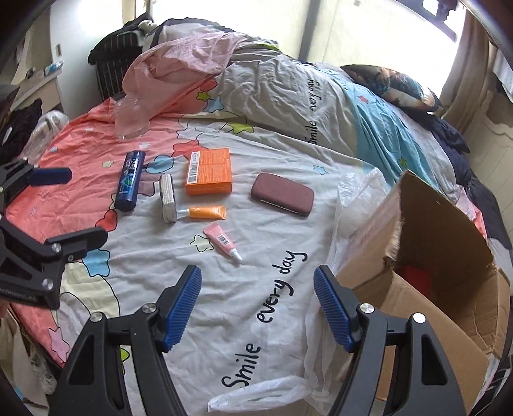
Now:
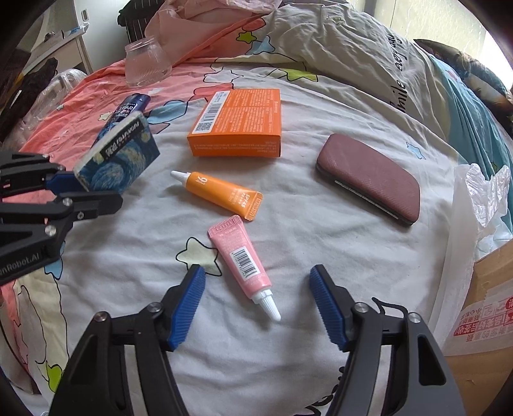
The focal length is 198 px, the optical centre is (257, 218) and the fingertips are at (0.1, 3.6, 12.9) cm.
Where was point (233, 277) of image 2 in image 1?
[219, 247]
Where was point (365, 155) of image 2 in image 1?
[278, 182]
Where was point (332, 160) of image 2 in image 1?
[258, 189]
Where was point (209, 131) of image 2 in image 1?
[196, 181]
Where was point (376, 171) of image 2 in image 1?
[284, 190]
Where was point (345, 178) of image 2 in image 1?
[265, 197]
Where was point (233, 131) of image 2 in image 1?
[207, 181]
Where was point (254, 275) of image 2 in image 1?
[228, 243]
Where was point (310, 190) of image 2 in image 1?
[249, 206]
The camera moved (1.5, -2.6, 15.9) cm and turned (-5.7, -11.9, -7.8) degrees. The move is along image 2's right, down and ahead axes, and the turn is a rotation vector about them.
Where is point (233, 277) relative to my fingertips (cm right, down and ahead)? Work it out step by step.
Match in image 1: (219, 247)
Lens distortion: small
Corrected for the turn = (219, 247) rotated by (5.7, 11.9, 7.8) degrees = (258, 224)
Shift in y = 224 − 277 = -53 px
Pixels from centre = 224 − 218 = 6 px
Depth = (focal length × move down − pixels from centre × move ahead) ÷ shift = (198 × (-2.6) − 6 × 15.9) ÷ (-53) = (-514.8 − 95.4) ÷ (-53) = -610.2 ÷ (-53) = 11.5 cm
Right of the camera = (x − centre x) × depth ÷ focal length = (233 − 257) × 11.5 ÷ 198 = -1.4 cm
Down from the camera = (y − centre y) × depth ÷ focal length = (277 − 218) × 11.5 ÷ 198 = 3.4 cm
Offset = (right, down, depth) − fingertips = (-1.4, 3.4, 11.5) − (0.1, 3.6, 12.9) = (-1.5, -0.2, -1.4) cm
Would closing now pinch that exact spot? yes
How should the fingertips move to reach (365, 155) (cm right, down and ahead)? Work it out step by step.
Match in image 1: (278, 182)
Lens distortion: too large to triangulate
Depth ≈ 15.4 cm
Right of the camera ≈ 9.9 cm
Down from the camera ≈ -5.8 cm
Offset = (right, down, depth) − fingertips = (9.9, -5.8, 15.4) − (0.1, 3.6, 12.9) = (9.8, -9.4, 2.5) cm
Would closing now pinch that exact spot? no
